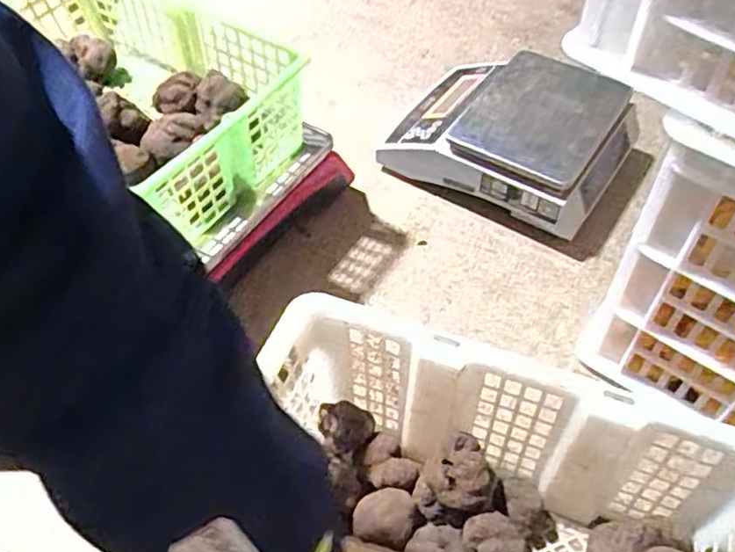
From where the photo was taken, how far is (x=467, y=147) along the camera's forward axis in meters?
0.68

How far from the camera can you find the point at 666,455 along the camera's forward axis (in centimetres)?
43.9

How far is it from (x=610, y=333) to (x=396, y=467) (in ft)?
0.77

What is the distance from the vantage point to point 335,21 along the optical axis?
3.205ft

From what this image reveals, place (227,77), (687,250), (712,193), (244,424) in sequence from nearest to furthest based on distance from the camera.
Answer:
(244,424) < (712,193) < (687,250) < (227,77)

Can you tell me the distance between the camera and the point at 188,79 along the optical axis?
647 millimetres

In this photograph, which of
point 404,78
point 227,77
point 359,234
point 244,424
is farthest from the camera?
point 404,78

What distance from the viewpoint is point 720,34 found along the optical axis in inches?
14.21

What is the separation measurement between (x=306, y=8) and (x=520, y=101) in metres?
0.44

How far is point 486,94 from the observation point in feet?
2.38

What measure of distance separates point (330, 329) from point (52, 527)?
28.9 centimetres

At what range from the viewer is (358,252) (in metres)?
0.71

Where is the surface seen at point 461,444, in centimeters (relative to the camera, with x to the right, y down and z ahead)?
(7.1, 12.7, 49.2)

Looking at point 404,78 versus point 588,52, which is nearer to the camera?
point 588,52

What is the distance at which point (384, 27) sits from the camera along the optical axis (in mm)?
990

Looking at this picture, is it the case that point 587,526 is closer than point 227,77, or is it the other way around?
point 587,526

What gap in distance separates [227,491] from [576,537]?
0.33 meters

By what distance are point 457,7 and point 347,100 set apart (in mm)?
273

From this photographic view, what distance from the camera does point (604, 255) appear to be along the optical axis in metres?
0.70

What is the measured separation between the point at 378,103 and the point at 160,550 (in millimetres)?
691

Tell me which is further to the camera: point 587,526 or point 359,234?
point 359,234

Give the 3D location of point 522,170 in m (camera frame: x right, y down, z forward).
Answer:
(0.159, -0.108, 0.664)

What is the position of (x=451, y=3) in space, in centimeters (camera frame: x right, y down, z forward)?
(13.2, -42.4, 101.3)
